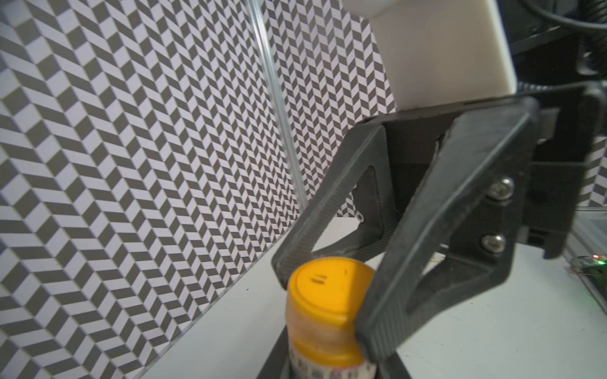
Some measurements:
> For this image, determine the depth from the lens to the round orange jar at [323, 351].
0.063m
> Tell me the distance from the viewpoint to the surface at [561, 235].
0.086m
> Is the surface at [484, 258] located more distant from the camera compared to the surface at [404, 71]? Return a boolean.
false
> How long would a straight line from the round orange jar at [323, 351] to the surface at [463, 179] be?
0.063m
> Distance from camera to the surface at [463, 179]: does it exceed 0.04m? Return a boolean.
true
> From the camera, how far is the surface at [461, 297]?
0.081m
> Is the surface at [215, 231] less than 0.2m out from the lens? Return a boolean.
false
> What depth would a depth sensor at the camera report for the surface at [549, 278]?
0.372m
